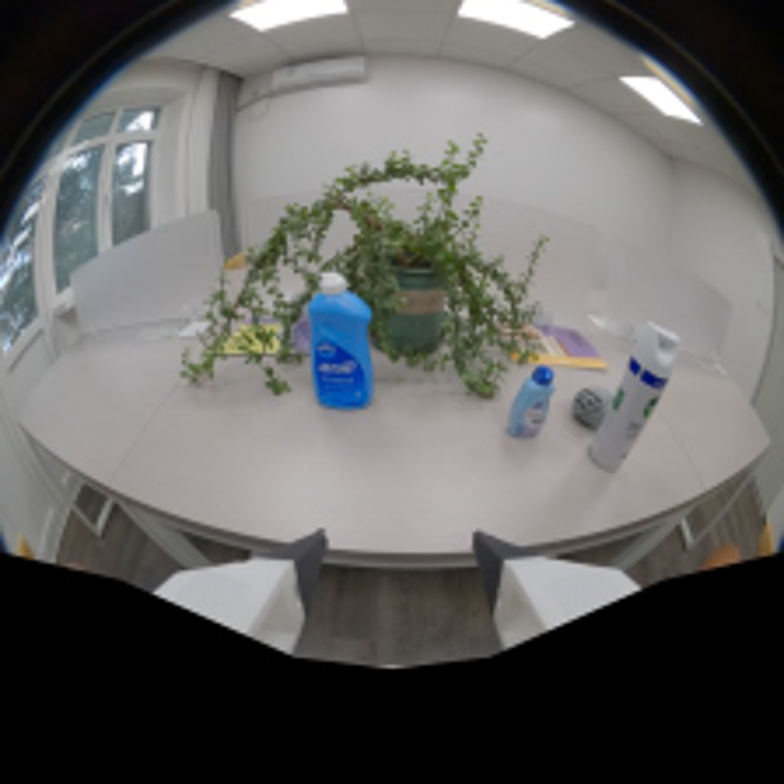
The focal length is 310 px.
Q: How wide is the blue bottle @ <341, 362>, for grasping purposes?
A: approximately 68 mm
